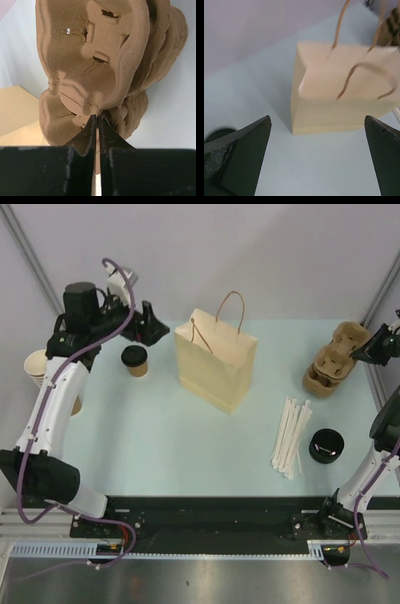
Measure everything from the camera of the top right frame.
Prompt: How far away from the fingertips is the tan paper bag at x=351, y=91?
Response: 14.8in.

